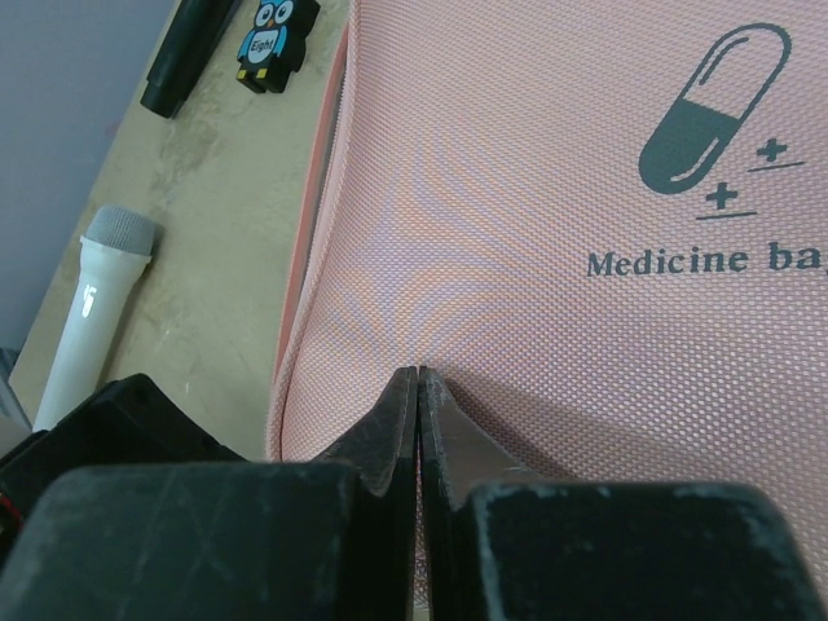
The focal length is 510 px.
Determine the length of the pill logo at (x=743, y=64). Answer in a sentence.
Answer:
It's about 4.7 centimeters long.
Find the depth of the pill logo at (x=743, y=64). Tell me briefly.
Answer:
Maybe 12.1 centimeters.
